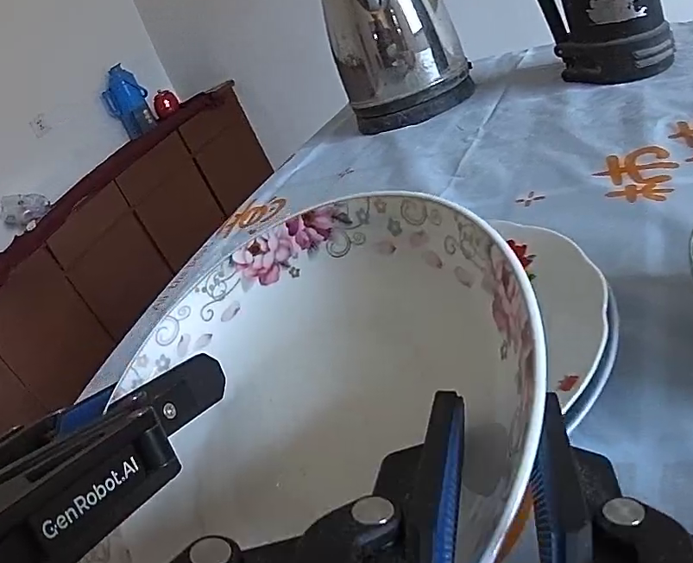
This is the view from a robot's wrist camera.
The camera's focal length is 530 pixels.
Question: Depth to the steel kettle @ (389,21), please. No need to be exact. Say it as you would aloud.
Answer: fifty-six centimetres

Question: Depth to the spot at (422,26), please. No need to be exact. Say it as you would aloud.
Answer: fifty-seven centimetres

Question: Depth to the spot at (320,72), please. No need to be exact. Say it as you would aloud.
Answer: two hundred twenty centimetres

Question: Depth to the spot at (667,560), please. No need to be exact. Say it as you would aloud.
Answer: six centimetres

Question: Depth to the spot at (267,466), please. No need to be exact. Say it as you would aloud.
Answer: eighteen centimetres

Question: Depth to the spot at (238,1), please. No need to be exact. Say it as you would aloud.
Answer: two hundred fourteen centimetres

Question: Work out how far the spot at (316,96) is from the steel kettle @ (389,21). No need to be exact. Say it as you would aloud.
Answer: one hundred eighty-two centimetres

